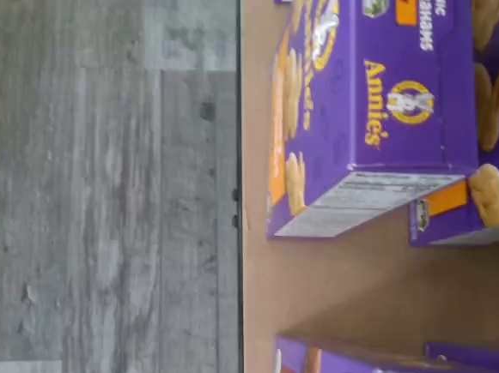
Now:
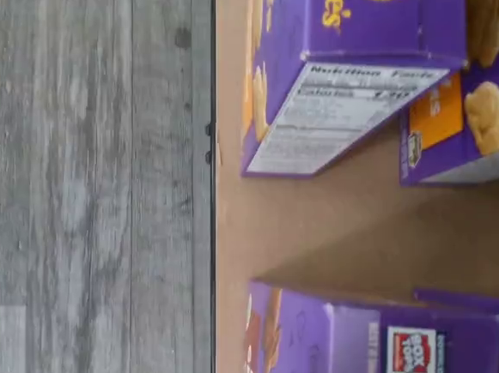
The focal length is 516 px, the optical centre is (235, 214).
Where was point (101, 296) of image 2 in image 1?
[132, 350]
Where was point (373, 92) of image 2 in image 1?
[400, 187]
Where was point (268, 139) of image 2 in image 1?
[301, 214]
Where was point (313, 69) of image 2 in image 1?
[356, 175]
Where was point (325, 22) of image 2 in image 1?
[367, 141]
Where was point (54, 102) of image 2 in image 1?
[91, 170]
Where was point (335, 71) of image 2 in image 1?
[374, 176]
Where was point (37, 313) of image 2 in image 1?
[72, 367]
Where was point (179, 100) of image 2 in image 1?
[205, 167]
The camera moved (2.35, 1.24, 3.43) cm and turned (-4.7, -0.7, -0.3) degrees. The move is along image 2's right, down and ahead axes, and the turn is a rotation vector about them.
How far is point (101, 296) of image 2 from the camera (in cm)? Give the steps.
In image 1: (132, 350)
Lens distortion: small
Corrected for the turn = (132, 350) rotated by (4.7, 0.7, 0.3) degrees = (140, 305)
Shift in x = 140 − 101 = 39 px
Pixels from centre = 140 − 235 = -95 px
Depth = (focal length × move right − pixels from centre × move ahead) ÷ shift = (516 × 2.35 − (-95) × 3.43) ÷ 39 = (1212.6 − (-325.85)) ÷ 39 = 1538.45 ÷ 39 = 39.4 cm
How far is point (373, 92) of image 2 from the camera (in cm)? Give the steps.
In image 1: (400, 187)
Lens distortion: small
Corrected for the turn = (400, 187) rotated by (4.7, 0.7, 0.3) degrees = (409, 145)
Shift in y = 145 − 92 = 53 px
Pixels from centre = 145 − 214 = -69 px
Depth = (focal length × move down − pixels from centre × move ahead) ÷ shift = (516 × 1.24 − (-69) × 3.43) ÷ 53 = (639.84 − (-236.67)) ÷ 53 = 876.51 ÷ 53 = 16.5 cm
